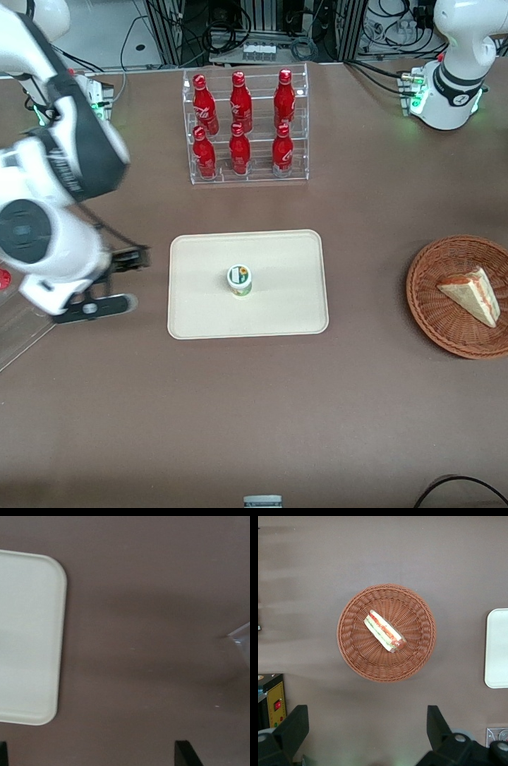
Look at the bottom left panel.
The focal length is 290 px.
Question: Robot, how far forward along the tool axis is the tray at pixel (x=12, y=615) from your fingertips in m?
Answer: 0.263 meters

Question: What lateral offset do the fingertips have to make up to be aligned with the tray at pixel (x=12, y=615) in m?
Answer: 0.133 meters to the left

Question: Where is the tray at pixel (x=12, y=615) vertically relative to where my hand is pointing, in the wrist camera image in m?
Answer: 0.063 meters up

